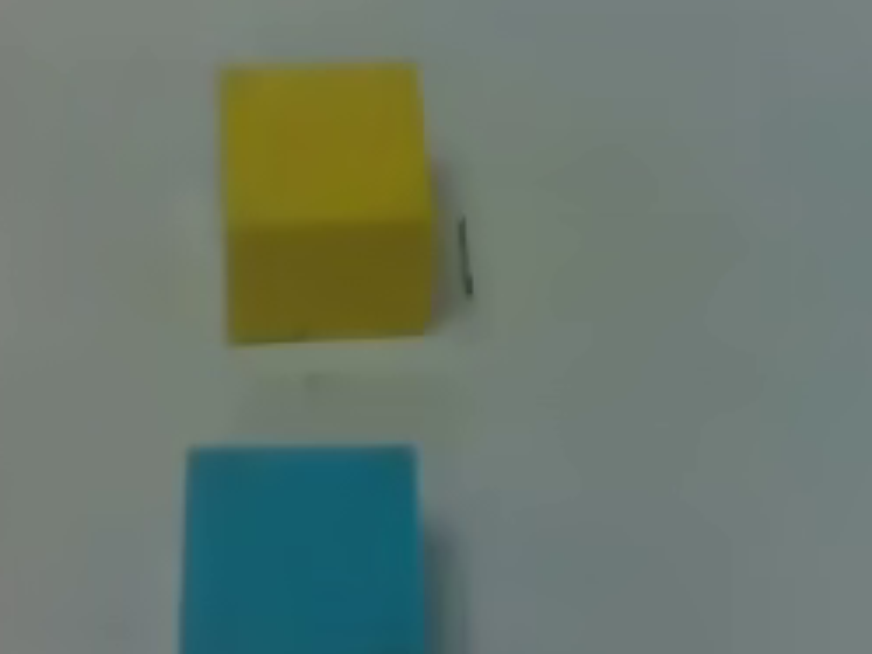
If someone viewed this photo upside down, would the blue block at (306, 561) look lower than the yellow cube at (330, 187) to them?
no

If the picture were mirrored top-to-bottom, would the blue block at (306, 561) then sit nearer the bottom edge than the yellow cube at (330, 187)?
no

